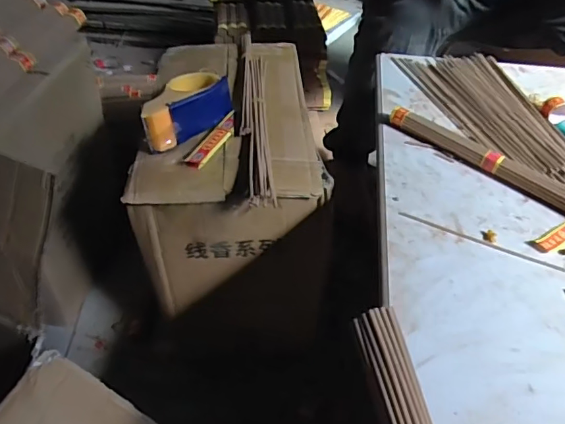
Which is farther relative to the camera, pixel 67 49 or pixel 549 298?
pixel 67 49

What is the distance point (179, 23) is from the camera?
1.91m

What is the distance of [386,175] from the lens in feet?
2.01

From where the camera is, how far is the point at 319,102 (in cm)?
144.2

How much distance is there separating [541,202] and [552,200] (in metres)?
0.01

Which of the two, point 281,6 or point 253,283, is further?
point 281,6

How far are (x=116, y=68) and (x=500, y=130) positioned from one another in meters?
1.30

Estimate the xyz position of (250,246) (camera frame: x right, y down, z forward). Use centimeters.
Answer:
(-4.6, 5.0, 70.9)

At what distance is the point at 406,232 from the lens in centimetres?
54.3

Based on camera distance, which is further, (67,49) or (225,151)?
(67,49)

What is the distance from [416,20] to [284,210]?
46.0 cm

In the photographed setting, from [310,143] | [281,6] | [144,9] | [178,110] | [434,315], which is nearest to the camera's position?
[434,315]

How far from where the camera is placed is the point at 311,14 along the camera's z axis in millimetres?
1347

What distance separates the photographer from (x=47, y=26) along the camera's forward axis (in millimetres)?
811

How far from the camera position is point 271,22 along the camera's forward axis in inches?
50.74

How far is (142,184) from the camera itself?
0.64m

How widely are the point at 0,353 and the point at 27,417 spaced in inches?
19.97

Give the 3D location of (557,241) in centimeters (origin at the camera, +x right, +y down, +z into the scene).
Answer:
(29.9, 3.3, 53.5)

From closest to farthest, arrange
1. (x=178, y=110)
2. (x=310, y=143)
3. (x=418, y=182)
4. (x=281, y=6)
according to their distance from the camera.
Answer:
(x=418, y=182), (x=178, y=110), (x=310, y=143), (x=281, y=6)

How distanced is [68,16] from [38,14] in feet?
0.16

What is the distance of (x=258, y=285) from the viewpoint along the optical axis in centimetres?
87.0

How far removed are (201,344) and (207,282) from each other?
0.651 ft

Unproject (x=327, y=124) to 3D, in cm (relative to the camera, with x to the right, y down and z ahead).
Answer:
(13.3, -25.8, 144.7)
